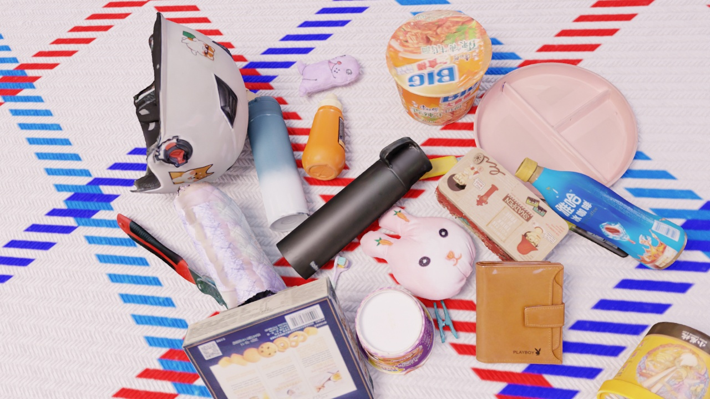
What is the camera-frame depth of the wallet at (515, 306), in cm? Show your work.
Edge pixels: (520, 261), (520, 363)
Physical size parallel to the image plane: about 12.8 cm
Size in the image = 363 - 261 = 102 px
Focal length: about 510 px
Depth = focal length * physical size / size in the image = 510 * 12.8 / 102 = 64.0 cm
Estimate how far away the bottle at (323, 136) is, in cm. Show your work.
Edge pixels: (328, 94), (330, 179)
Physical size parallel to the image plane: about 13.4 cm
Size in the image = sqrt((330 - 328)^2 + (179 - 94)^2) = 85 px
Depth = focal length * physical size / size in the image = 510 * 13.4 / 85 = 80.4 cm
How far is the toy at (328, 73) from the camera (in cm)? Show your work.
Edge pixels: (301, 79), (359, 69)
Physical size parallel to the image plane: about 9.9 cm
Size in the image = sqrt((359 - 301)^2 + (79 - 69)^2) = 59 px
Depth = focal length * physical size / size in the image = 510 * 9.9 / 59 = 85.6 cm
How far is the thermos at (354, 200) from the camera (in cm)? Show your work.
Edge pixels: (290, 264), (421, 148)
Physical size parallel to the image plane: about 24.8 cm
Size in the image = sqrt((421 - 290)^2 + (264 - 148)^2) = 175 px
Depth = focal length * physical size / size in the image = 510 * 24.8 / 175 = 72.3 cm
